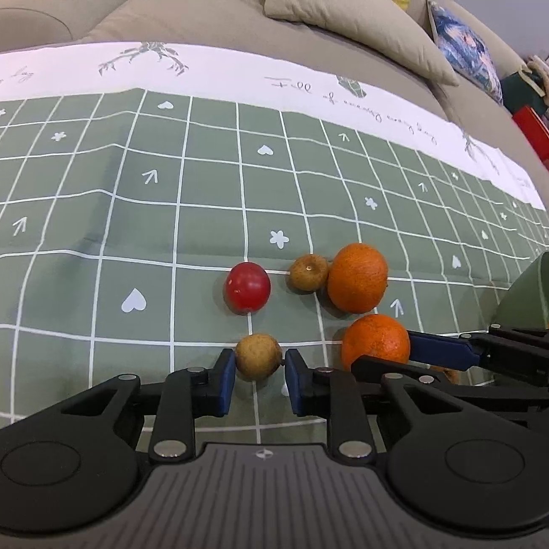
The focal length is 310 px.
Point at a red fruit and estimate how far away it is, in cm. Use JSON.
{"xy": [248, 287], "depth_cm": 17.8}
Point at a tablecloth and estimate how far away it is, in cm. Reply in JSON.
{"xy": [51, 262], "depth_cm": 16.1}
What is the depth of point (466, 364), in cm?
15.1
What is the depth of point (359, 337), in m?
0.170
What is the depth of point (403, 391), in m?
0.083
